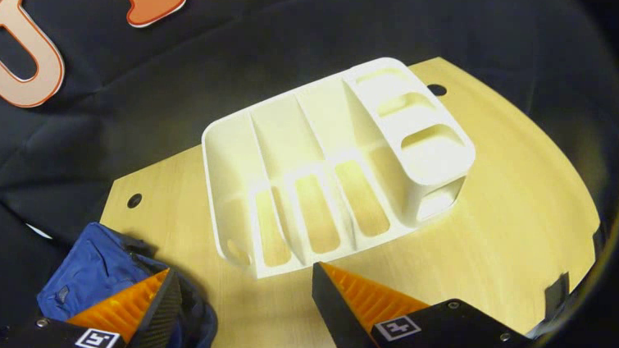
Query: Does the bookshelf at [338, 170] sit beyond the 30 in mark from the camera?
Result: no
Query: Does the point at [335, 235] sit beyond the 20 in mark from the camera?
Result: no
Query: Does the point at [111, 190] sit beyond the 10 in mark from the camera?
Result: yes
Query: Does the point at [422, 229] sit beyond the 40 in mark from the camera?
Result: no
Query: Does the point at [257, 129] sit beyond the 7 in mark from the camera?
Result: yes
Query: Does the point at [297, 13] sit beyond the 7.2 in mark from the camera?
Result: yes
